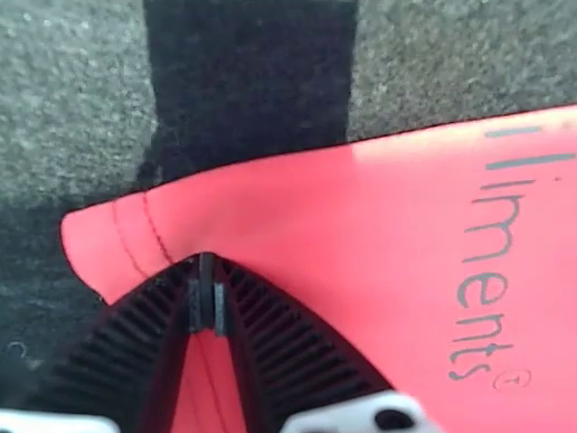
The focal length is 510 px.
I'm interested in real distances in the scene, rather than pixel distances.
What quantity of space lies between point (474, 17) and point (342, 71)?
0.105 feet

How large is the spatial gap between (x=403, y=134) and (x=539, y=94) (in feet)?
0.116

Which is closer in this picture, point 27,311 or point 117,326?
point 117,326

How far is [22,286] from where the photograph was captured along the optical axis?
14.2 cm

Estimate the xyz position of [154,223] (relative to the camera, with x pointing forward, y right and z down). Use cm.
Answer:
(12.5, -3.3, 0.2)

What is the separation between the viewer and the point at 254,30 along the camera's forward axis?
0.114 m

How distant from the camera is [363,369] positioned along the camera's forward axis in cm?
9.2

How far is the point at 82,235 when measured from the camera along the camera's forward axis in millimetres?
125

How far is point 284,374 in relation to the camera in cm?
9.2

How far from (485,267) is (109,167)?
0.104m

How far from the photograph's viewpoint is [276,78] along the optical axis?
12.1 cm

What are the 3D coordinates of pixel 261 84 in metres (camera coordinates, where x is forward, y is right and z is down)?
(0.121, -0.007, -0.032)

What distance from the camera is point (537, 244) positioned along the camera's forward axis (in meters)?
0.142

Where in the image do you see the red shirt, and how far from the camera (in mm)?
(389, 265), 138 mm

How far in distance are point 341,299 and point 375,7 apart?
2.92 inches

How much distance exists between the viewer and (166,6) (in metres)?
0.109
